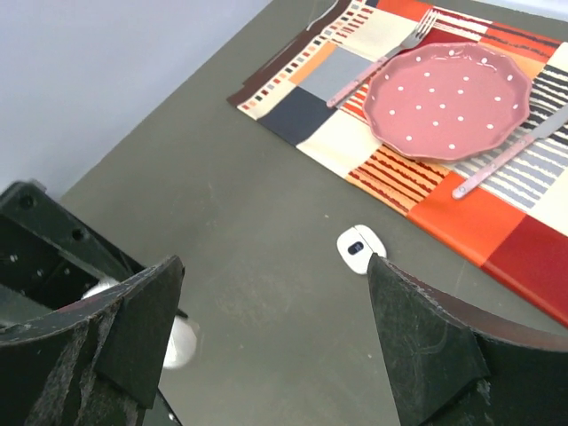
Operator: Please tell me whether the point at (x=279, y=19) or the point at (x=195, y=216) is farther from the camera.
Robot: the point at (x=279, y=19)
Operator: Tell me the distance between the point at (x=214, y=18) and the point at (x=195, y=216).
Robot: 42.7 cm
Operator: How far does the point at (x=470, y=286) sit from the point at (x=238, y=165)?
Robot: 34.1 cm
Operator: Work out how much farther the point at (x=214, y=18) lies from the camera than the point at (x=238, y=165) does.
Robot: 15.7 cm
